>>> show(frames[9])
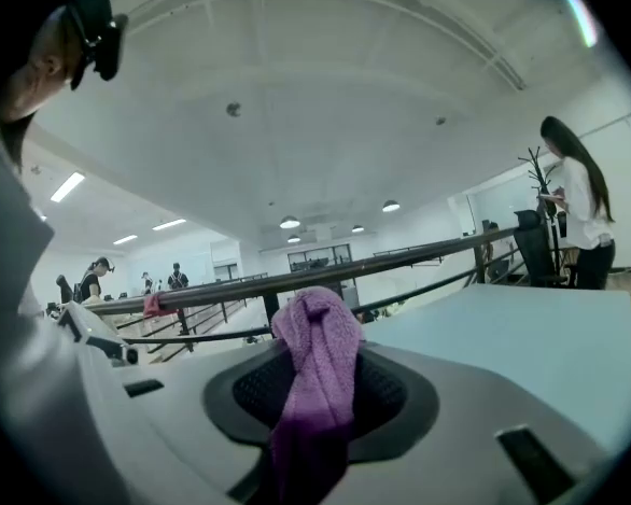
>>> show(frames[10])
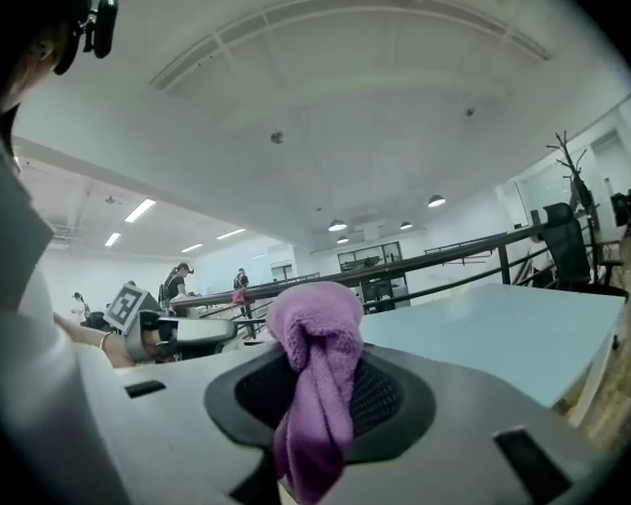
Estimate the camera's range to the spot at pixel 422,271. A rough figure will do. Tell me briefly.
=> Looks like 7.4m.
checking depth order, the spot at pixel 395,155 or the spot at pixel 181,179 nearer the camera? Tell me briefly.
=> The spot at pixel 181,179 is closer to the camera.
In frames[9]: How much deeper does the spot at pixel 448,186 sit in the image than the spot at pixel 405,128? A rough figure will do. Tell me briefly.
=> Approximately 0.7m.
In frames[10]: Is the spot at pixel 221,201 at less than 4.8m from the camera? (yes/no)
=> yes
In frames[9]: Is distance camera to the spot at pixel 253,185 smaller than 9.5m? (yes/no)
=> yes
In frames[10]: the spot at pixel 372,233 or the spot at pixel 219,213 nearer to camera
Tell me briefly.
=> The spot at pixel 219,213 is nearer.
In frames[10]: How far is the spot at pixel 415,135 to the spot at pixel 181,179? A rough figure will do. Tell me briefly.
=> Just about 4.4m.
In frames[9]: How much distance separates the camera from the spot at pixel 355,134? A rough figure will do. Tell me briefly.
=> That's 2.9m.
